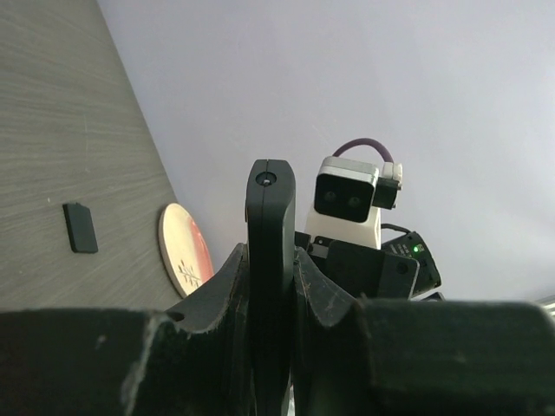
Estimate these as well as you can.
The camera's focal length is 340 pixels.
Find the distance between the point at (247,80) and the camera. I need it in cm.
72.6
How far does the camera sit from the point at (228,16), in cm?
70.6
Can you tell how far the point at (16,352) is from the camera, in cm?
3.1
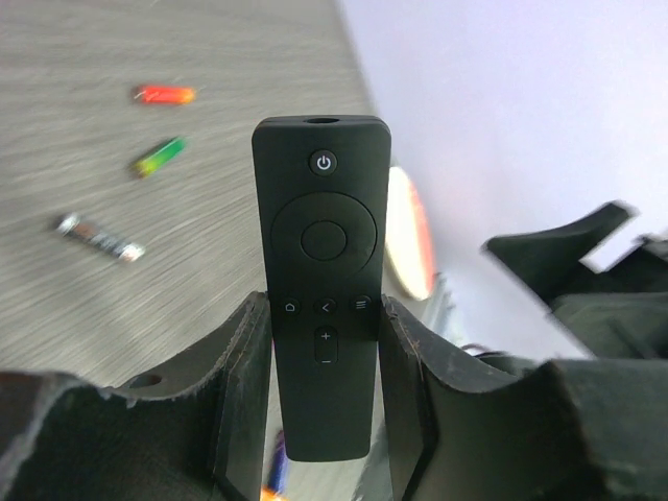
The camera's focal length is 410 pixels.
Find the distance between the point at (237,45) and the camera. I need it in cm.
36.9
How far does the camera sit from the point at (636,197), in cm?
63.0
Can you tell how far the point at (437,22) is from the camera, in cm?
62.9
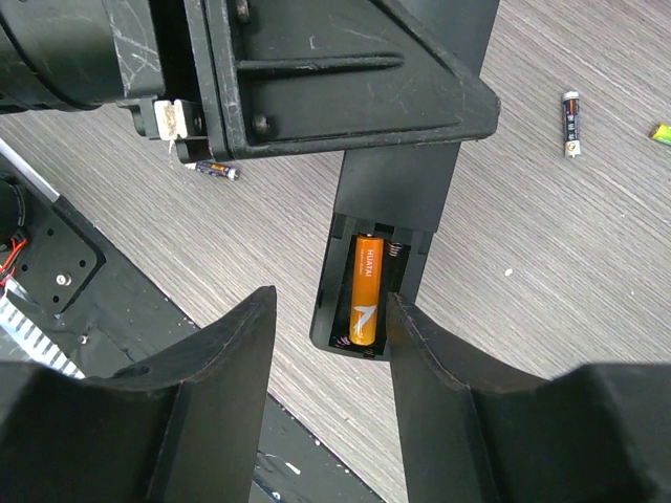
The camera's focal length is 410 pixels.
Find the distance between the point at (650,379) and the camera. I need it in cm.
3.4
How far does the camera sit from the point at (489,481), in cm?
5.8
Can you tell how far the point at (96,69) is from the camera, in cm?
11.6
